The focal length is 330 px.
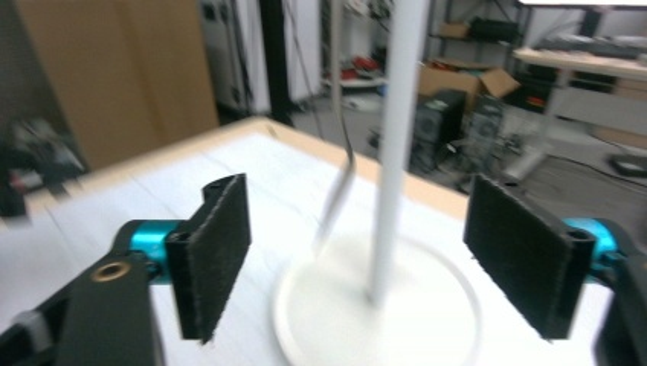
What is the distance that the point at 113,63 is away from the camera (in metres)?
1.641

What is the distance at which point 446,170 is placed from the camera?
1825 millimetres

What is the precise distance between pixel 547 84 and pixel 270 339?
2922 millimetres

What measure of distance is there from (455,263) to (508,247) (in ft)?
1.063

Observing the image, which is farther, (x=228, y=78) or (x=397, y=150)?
(x=228, y=78)

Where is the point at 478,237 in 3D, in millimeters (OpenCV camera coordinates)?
(51, 18, 108)

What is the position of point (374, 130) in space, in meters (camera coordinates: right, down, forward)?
(0.370, -0.375, 2.399)

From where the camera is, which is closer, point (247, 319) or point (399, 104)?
point (399, 104)

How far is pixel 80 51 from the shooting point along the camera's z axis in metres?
1.541

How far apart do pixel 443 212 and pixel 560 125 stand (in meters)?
2.527

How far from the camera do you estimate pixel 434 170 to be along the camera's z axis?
1.819m

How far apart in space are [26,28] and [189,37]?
0.685 meters

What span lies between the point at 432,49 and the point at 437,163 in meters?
1.957

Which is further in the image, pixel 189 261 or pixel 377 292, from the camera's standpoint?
pixel 377 292

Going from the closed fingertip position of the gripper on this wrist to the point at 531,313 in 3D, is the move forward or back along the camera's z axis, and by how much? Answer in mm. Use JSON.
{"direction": "back", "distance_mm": 33}

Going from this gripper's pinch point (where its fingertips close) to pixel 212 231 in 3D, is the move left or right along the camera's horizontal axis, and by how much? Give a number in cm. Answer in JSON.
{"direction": "left", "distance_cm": 3.4}

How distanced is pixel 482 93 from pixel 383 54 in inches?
47.86

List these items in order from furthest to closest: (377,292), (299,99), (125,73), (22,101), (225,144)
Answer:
(299,99)
(22,101)
(125,73)
(225,144)
(377,292)

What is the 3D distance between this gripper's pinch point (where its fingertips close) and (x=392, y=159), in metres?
0.137

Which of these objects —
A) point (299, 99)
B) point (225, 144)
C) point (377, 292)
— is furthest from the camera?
point (299, 99)

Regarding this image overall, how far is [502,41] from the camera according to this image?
9.113 feet

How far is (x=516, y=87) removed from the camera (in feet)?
8.633

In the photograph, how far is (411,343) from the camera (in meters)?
0.290

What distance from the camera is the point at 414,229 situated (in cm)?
43.8

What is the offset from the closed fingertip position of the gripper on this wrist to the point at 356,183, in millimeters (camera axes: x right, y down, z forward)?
(44, -4, 423)

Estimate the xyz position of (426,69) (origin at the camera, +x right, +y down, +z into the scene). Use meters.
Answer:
(0.831, -0.911, 2.666)

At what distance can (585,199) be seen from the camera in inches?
64.02
